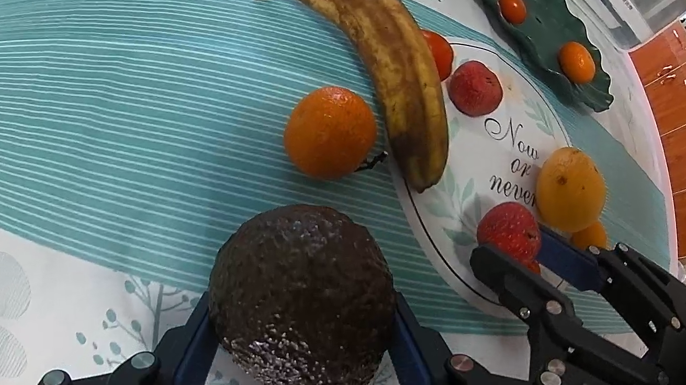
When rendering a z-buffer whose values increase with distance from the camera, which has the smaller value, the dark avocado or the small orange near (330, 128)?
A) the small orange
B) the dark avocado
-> B)
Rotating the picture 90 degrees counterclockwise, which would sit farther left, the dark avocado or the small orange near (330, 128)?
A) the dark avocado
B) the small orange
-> B)
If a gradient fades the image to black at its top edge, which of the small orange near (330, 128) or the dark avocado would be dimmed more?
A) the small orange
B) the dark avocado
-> A)
